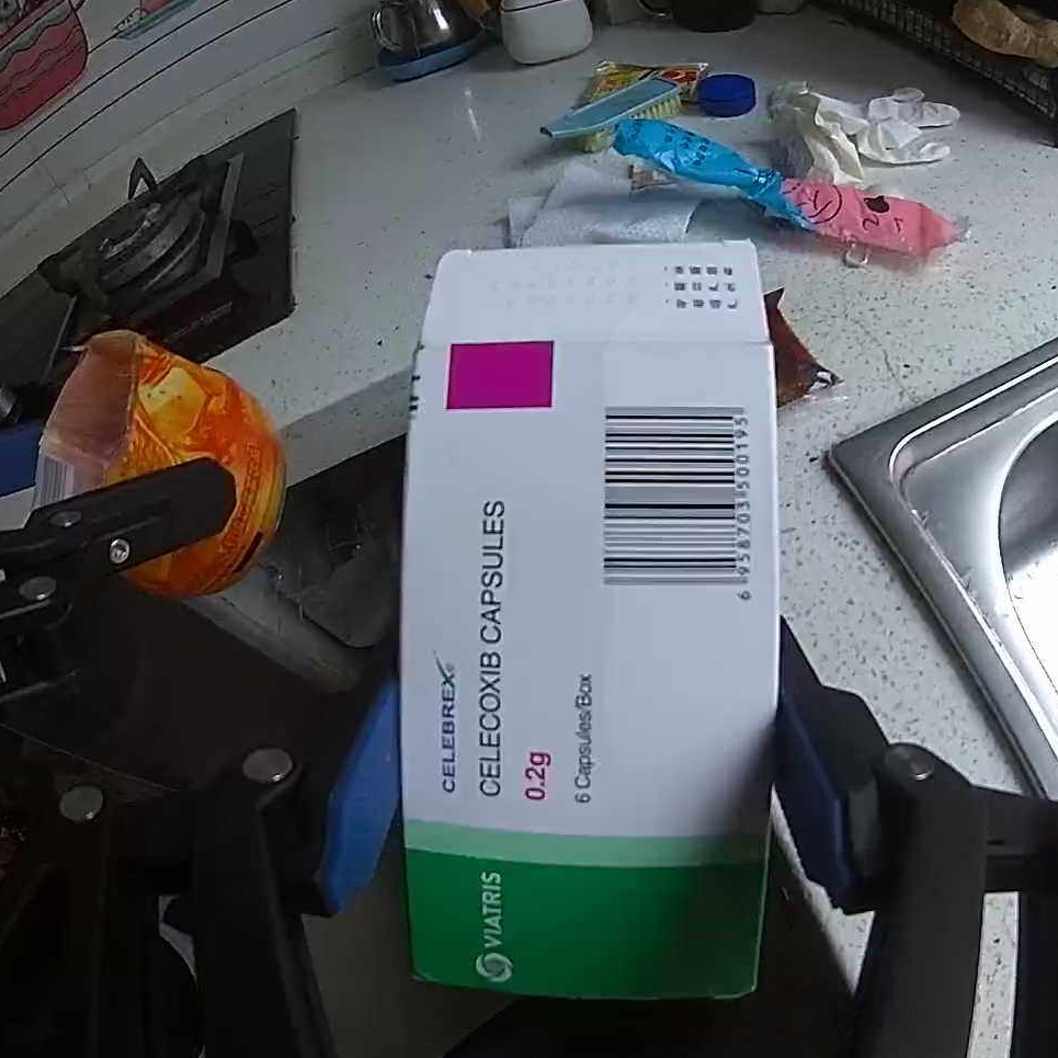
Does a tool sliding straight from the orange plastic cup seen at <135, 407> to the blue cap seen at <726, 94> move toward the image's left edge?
no

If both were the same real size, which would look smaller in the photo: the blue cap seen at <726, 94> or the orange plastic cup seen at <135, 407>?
the blue cap

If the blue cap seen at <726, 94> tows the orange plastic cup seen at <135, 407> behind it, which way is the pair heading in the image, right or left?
right

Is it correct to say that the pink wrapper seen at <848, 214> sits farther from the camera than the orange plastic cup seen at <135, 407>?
yes

